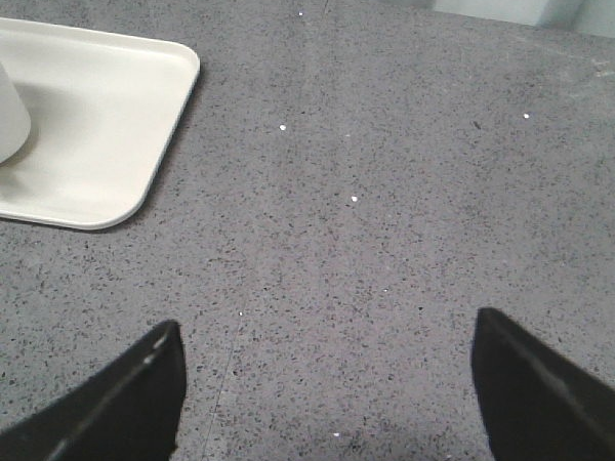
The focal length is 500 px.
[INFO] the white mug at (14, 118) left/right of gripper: Left.
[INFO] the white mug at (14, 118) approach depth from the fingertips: 30 cm.
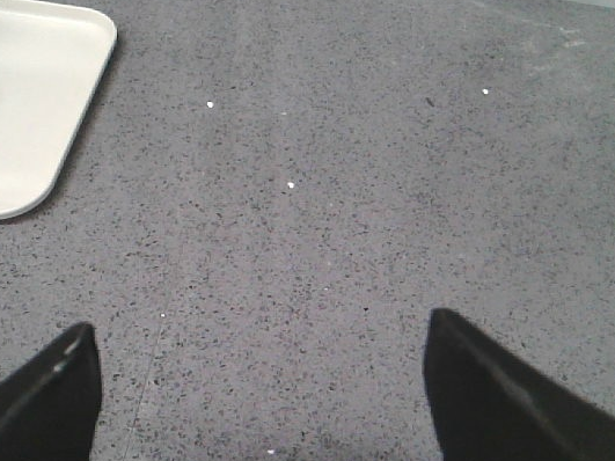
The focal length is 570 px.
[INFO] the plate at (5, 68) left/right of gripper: Left.
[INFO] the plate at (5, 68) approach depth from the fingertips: 36 cm.
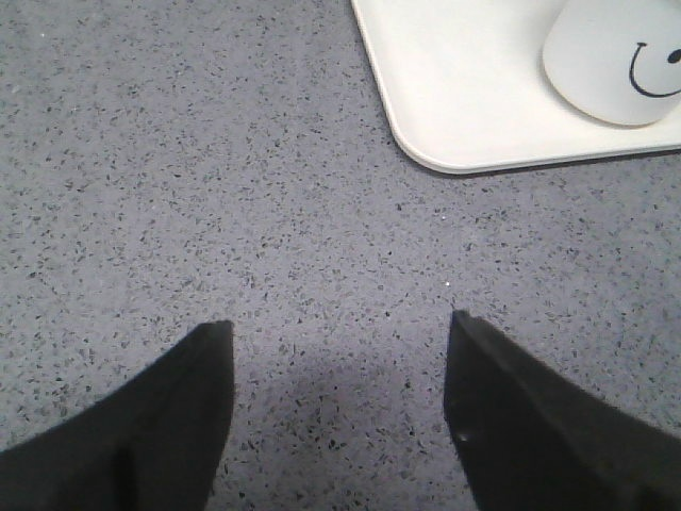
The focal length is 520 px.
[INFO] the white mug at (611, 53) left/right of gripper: Right.
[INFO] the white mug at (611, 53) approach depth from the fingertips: 20 cm.
